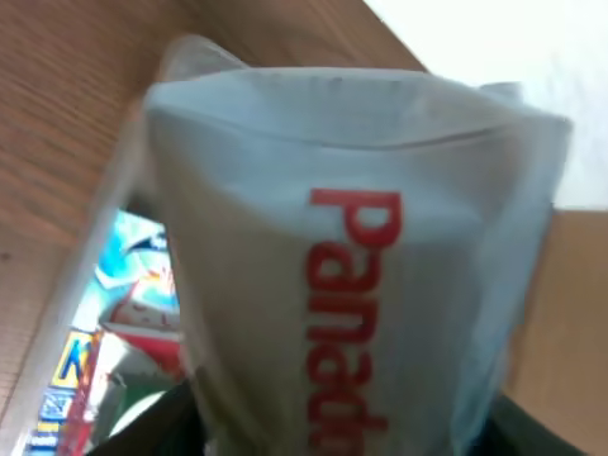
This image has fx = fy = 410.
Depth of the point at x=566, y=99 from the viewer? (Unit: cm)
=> ~48.3 cm
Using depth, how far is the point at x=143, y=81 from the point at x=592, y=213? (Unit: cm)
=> ~79.1 cm
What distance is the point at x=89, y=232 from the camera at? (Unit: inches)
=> ~12.0 in
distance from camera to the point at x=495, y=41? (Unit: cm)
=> ~43.2 cm
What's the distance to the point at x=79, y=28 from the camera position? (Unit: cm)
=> ~29.3 cm
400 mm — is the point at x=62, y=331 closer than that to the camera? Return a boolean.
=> True
